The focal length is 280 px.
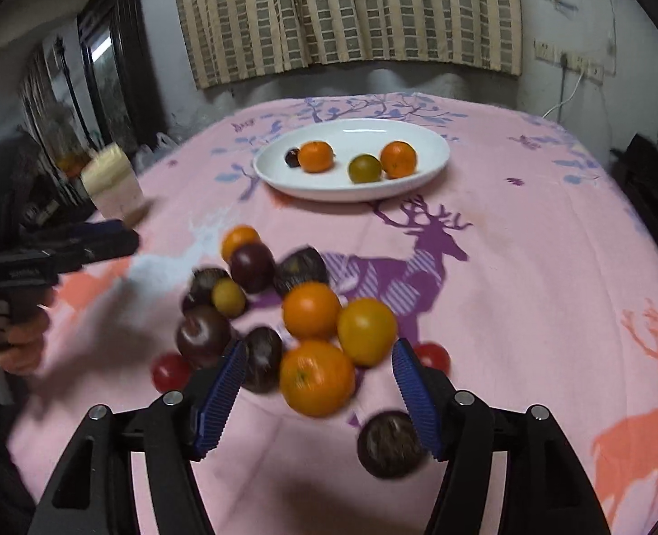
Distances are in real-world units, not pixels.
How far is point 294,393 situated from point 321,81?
118.7 centimetres

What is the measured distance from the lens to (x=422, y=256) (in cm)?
22.0

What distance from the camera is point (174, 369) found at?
0.148 meters

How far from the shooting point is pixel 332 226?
0.262m

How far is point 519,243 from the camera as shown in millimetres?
212

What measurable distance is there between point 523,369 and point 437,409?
0.378ft

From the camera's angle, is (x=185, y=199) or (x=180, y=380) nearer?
(x=180, y=380)

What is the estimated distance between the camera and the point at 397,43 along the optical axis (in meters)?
0.702

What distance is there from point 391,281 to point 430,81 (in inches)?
39.96

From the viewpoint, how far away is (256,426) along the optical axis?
14.1 centimetres

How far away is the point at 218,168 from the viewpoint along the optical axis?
41.6 centimetres

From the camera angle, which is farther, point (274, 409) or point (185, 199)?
point (185, 199)

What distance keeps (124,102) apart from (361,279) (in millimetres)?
1706

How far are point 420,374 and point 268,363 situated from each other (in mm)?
92

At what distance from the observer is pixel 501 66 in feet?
1.987

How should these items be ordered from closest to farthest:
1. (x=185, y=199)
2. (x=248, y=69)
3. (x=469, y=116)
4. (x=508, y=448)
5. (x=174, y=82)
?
(x=508, y=448), (x=185, y=199), (x=469, y=116), (x=248, y=69), (x=174, y=82)

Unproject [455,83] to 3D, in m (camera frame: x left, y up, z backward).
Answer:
(-0.483, 0.694, -0.806)

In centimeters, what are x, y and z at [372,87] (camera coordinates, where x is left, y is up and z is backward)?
(-17.7, 71.5, -93.5)

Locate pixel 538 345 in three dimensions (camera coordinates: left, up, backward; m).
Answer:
(-0.144, -0.052, -0.146)

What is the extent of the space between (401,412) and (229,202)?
0.303 metres

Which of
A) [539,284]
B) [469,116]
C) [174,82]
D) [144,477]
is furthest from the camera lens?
[174,82]

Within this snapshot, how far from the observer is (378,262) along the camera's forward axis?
0.222m

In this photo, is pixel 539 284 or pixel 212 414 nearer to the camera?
pixel 212 414
